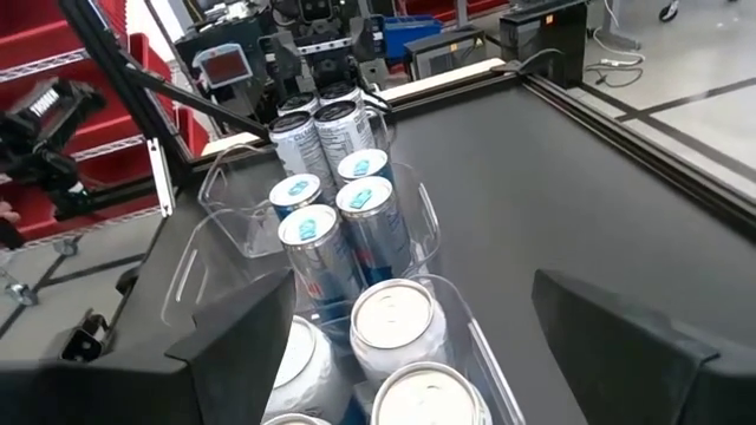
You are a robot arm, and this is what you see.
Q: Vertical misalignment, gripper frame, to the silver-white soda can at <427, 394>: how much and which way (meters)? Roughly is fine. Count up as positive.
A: -0.11
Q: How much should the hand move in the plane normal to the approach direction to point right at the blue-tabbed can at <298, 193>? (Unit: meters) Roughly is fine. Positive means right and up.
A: [-0.09, -0.06]
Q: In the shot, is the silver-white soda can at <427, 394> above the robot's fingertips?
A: no
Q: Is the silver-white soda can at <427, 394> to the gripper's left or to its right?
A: right
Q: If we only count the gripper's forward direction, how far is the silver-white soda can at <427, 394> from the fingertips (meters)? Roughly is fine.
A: 0.06
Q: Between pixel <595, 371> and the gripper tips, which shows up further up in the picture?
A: the gripper tips
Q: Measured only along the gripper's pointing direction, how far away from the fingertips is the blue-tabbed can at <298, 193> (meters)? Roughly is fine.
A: 0.26
